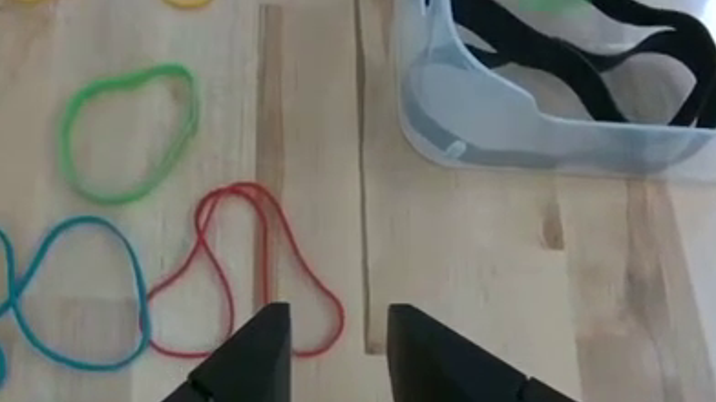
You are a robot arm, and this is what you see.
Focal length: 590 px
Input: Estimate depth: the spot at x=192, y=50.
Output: Approximately 255 mm
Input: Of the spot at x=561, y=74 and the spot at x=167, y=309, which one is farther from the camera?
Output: The spot at x=561, y=74
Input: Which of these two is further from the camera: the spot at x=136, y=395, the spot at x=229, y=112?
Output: The spot at x=229, y=112
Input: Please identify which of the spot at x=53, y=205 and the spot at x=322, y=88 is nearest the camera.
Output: The spot at x=53, y=205
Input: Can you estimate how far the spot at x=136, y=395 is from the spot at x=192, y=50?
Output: Approximately 145 mm
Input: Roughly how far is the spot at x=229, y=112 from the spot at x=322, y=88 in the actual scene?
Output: Approximately 42 mm
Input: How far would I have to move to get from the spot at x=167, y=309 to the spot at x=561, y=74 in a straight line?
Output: Approximately 197 mm
